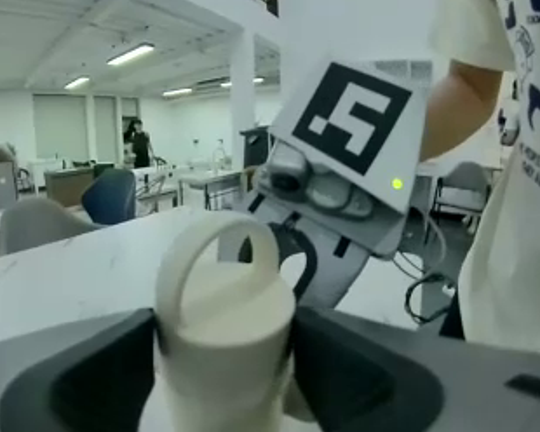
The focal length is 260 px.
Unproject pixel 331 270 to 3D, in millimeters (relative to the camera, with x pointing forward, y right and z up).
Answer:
(161, 38, -33)

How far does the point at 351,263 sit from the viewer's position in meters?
0.158

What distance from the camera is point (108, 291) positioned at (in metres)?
0.360

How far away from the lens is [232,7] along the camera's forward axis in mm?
2465

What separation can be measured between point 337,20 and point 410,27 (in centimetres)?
98.4

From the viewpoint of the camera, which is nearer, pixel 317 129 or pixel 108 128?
pixel 317 129

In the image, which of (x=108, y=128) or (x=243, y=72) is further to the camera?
(x=108, y=128)

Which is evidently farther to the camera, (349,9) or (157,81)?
(157,81)

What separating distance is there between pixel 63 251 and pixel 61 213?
1.855 feet

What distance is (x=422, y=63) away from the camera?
2.721 metres

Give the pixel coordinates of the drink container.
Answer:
(227, 328)

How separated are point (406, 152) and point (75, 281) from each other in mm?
486

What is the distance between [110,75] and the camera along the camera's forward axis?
13.659 feet

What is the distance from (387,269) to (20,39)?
4758 millimetres

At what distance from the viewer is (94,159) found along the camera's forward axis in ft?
15.920

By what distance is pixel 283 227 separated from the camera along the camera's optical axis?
18.3 cm

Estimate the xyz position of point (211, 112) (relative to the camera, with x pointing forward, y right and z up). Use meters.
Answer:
(5.364, -1.252, 2.285)

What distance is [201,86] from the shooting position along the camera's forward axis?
16.544ft
